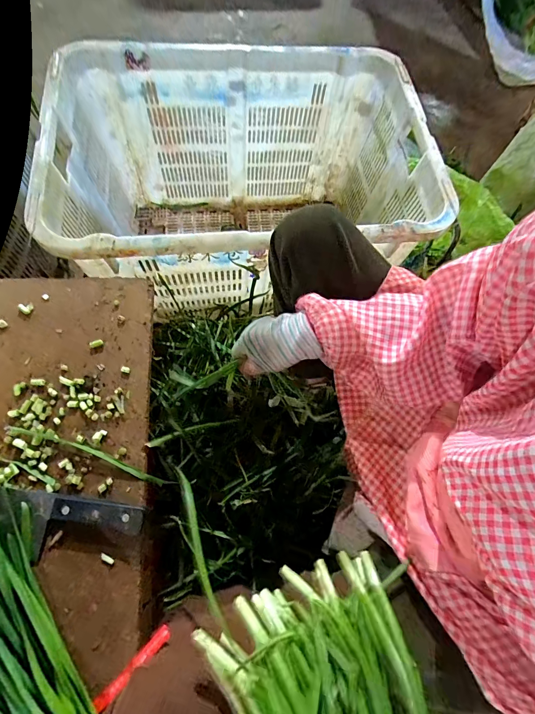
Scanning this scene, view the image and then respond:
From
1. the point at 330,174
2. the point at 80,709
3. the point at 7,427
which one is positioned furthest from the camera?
the point at 330,174

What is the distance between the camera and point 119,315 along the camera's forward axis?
0.454 meters

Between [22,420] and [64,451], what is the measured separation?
0.212 ft

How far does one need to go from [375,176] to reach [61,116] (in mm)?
649

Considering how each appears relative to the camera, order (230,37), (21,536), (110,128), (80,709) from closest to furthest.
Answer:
(80,709)
(21,536)
(110,128)
(230,37)

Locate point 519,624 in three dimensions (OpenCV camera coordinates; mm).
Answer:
(167, 177, 219)

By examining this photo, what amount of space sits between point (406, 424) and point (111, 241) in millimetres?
472

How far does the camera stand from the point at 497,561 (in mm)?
210

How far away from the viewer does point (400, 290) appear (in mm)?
406

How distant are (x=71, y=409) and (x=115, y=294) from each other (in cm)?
16.5

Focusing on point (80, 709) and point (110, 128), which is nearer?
point (80, 709)

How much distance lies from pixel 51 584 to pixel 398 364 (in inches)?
16.74

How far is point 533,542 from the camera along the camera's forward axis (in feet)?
0.655

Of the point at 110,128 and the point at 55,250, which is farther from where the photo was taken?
the point at 110,128

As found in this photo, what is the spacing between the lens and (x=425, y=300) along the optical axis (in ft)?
1.124

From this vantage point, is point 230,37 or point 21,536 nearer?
point 21,536

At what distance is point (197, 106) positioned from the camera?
71.6cm

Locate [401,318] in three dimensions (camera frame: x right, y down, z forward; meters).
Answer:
(0.147, -0.043, 0.363)

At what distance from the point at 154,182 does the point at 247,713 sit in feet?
3.289

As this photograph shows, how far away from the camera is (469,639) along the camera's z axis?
0.964ft

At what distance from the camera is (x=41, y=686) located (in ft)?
0.977

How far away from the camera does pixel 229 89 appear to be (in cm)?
69.0

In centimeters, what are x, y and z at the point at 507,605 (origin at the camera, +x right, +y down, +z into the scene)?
(16.6, 17.2, 22.9)
